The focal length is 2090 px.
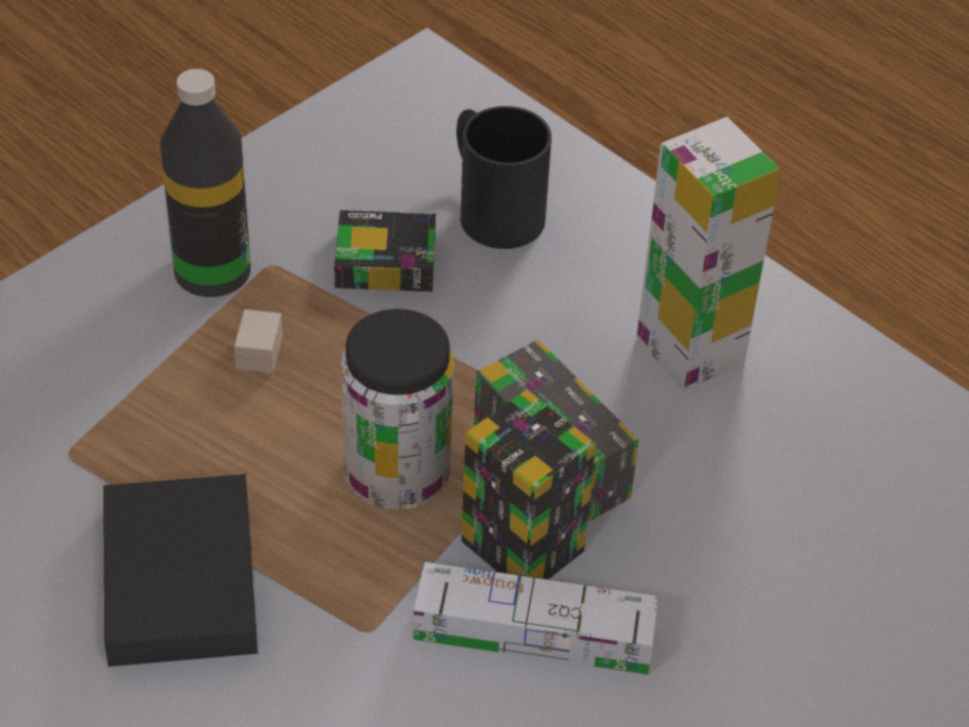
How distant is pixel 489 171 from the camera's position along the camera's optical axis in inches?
71.35

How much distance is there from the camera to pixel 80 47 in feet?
10.447

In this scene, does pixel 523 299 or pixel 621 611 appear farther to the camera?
pixel 523 299

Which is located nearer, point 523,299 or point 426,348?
point 426,348

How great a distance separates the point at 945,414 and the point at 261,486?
0.576 metres

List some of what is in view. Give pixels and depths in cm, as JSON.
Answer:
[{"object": "box", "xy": [178, 571], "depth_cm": 158.7}]

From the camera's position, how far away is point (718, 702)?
1.561 meters

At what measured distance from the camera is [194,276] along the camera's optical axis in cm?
180.9

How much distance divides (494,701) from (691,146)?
45.7 cm

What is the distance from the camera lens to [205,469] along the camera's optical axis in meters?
1.694

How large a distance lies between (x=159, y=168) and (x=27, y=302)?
3.994 feet

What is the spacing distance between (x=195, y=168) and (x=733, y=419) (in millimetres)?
492

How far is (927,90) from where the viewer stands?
3182mm

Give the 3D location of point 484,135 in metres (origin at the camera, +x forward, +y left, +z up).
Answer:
(1.870, 0.000, 0.203)

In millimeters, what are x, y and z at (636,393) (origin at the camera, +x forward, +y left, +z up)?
(1766, -128, -25)

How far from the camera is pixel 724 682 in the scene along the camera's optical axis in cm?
157.3

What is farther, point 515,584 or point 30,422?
point 30,422

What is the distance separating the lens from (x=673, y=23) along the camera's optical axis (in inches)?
128.79
